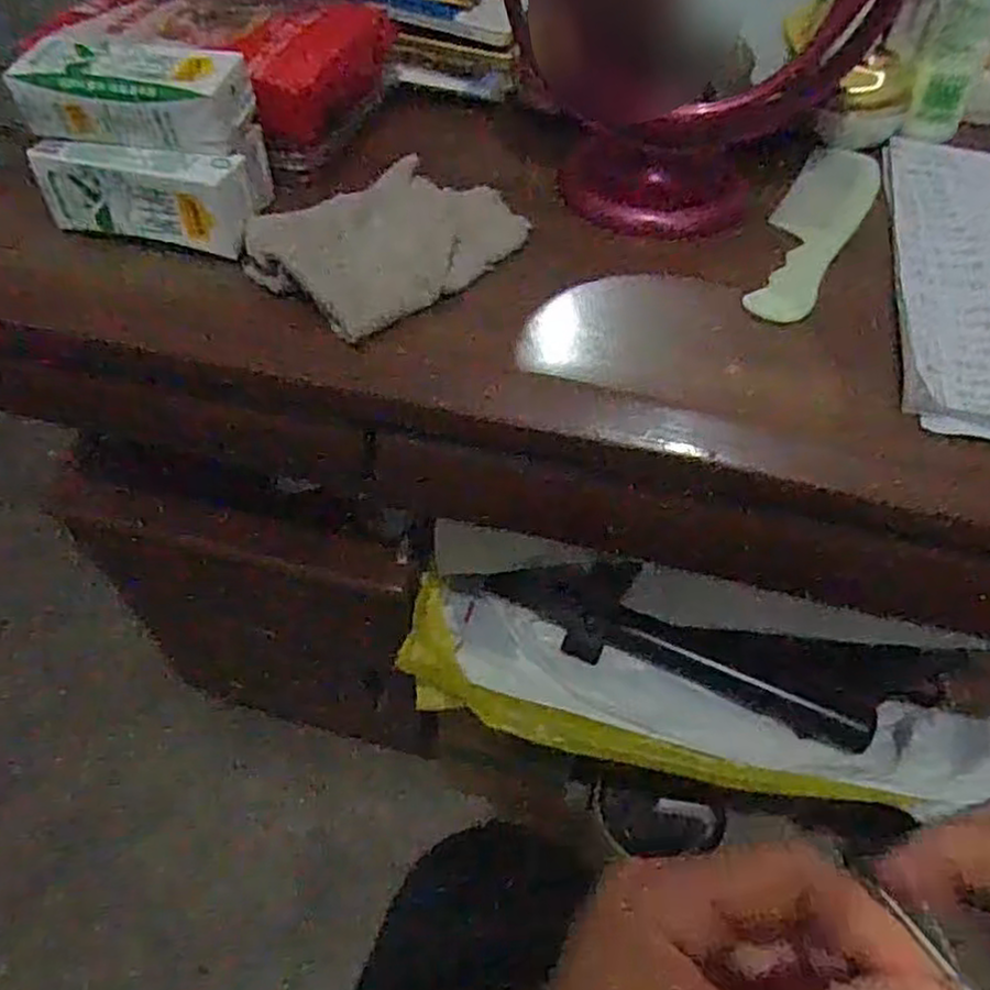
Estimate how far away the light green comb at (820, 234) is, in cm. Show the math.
Opposite edges: (856, 152), (759, 319)
Physical span ≈ 12.1 cm
Apparent span = √((856 − 759)² + (319 − 152)²) = 193 px
Focal length ≈ 790 px
Distance from the camera = focal length × physical span / apparent span = 790 × 12.1 / 193 = 49.5 cm
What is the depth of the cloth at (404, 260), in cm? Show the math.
Opposite edges: (264, 286), (499, 192)
Physical span ≈ 14.6 cm
Apparent span = √((499 − 264)² + (286 − 192)²) = 253 px
Distance from the camera = focal length × physical span / apparent span = 790 × 14.6 / 253 = 45.6 cm
